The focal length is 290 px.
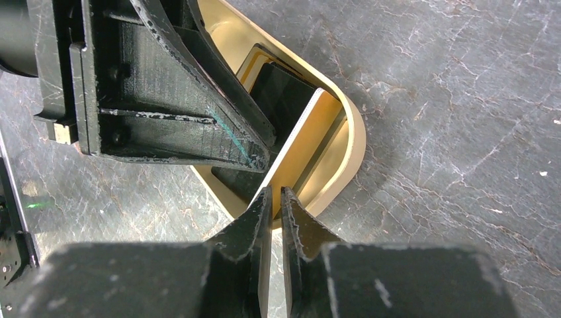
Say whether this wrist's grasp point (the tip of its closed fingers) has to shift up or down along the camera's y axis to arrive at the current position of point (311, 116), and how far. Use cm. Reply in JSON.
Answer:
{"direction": "up", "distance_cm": 3.8}

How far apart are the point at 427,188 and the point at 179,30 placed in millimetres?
162

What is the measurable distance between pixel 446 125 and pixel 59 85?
0.636 feet

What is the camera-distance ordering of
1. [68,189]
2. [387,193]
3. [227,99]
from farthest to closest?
1. [68,189]
2. [387,193]
3. [227,99]

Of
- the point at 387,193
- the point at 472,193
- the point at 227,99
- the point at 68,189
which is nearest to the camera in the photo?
the point at 227,99

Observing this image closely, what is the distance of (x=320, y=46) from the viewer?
20.3 centimetres

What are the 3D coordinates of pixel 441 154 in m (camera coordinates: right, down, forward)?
(0.093, -0.003, 0.163)

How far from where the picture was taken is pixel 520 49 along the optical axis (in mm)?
148

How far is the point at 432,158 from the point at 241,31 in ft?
0.564

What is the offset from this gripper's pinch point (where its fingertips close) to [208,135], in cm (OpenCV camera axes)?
(-3.3, -2.9, -0.9)

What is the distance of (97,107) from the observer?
0.395 feet

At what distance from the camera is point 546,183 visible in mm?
140

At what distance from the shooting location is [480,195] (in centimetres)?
15.3

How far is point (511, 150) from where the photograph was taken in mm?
147

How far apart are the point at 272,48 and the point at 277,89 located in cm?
3.1

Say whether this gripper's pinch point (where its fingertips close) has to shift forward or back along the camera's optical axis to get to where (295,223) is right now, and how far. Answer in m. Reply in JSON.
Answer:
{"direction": "back", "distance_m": 0.056}

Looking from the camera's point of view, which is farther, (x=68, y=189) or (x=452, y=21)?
(x=68, y=189)

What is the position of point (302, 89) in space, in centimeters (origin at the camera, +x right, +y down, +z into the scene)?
(1.5, -4.4, 17.8)

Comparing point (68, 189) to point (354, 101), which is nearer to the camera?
point (354, 101)

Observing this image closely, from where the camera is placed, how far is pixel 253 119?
16.8cm

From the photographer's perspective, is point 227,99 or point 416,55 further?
point 416,55

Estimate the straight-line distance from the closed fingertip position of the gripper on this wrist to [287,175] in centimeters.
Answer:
1.3

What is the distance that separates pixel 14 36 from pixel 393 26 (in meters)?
0.198

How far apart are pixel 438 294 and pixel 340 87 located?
0.584 ft

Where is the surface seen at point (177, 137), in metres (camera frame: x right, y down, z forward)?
(-0.050, -0.011, 0.141)

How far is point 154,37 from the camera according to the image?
11.4cm

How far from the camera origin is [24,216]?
16.39 inches
